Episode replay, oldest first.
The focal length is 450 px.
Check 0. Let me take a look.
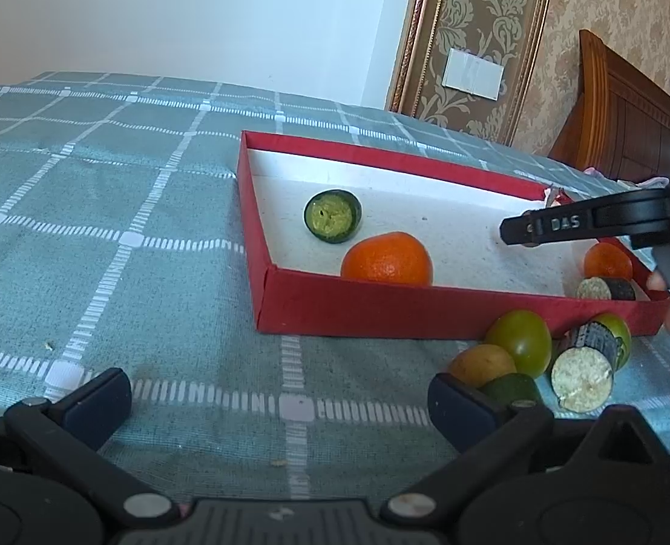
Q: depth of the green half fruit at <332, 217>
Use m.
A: I'd estimate 0.265 m.
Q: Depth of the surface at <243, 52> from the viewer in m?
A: I'd estimate 0.808 m.
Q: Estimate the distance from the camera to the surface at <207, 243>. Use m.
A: 0.247 m.
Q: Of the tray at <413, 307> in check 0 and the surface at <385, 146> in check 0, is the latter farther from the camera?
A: Yes.
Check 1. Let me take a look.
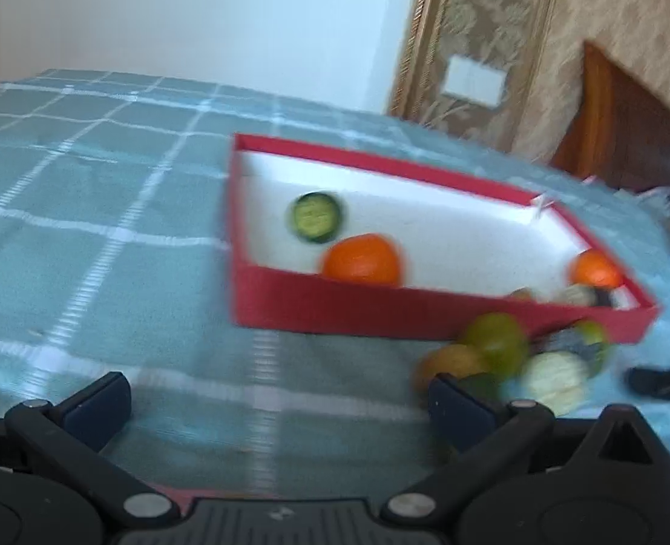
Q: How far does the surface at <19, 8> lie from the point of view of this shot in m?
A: It's about 0.581 m away.
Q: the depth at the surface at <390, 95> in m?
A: Maybe 0.895 m.
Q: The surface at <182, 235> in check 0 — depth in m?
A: It's roughly 0.248 m from the lens.
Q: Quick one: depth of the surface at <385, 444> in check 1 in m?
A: I'd say 0.168 m.
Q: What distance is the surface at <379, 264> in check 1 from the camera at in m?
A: That's 0.208 m.
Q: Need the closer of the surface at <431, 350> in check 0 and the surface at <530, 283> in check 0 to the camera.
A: Pretty sure it's the surface at <431, 350> in check 0.
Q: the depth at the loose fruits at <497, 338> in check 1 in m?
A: Approximately 0.201 m.
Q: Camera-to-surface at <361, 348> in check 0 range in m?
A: Roughly 0.204 m.
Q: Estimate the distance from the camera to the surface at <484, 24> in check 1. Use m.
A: Somewhere near 0.875 m.
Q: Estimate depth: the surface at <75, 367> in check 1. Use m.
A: It's 0.152 m away.
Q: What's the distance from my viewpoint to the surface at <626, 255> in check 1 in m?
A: Its depth is about 0.484 m.
